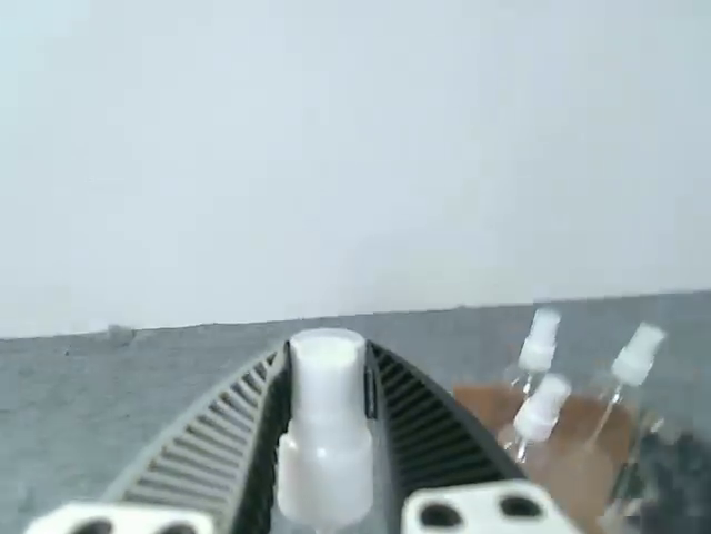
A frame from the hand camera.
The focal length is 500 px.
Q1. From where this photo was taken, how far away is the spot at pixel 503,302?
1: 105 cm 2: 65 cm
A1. 2

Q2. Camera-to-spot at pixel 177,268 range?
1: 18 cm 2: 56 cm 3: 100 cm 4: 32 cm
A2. 2

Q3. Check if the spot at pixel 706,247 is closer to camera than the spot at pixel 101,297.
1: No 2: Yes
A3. 1

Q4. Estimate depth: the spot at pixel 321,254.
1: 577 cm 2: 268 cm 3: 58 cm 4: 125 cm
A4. 3

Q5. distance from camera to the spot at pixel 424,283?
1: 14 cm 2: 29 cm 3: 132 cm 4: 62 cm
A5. 4

